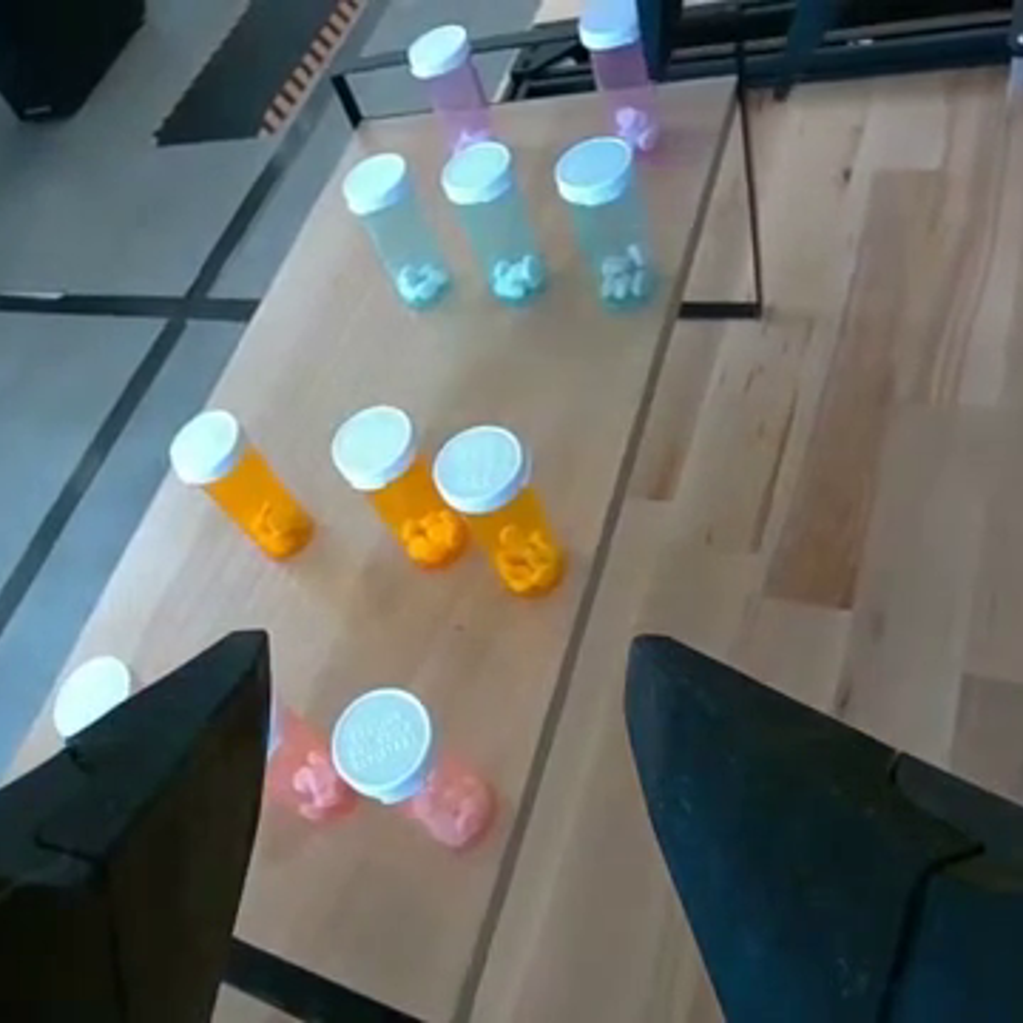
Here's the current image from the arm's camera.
<question>Does the pink bottle at (441, 66) lie closer to the camera than the white cap at (385, 726), or farther from it?</question>
<answer>Farther.</answer>
<question>the move from the orange medicine bottle at (220, 464) to the pink bottle at (441, 66) in camera left/right, up/down, forward/back? I need it in inches. Roughly is fine.</question>
<answer>Right 3 inches, up 7 inches, forward 3 inches.</answer>
<question>With the gripper camera view in mind, would the white cap at (385, 726) be wider than 0.5 inches? Answer yes or no.</question>
<answer>Yes.</answer>
<question>To reach the white cap at (385, 726) in this image, which way should the pink bottle at (441, 66) go vertically?</question>
<answer>Down.</answer>
<question>Horizontal direction for moving the orange medicine bottle at (220, 464) to the white cap at (385, 726)? (left/right)</question>
<answer>Right.</answer>
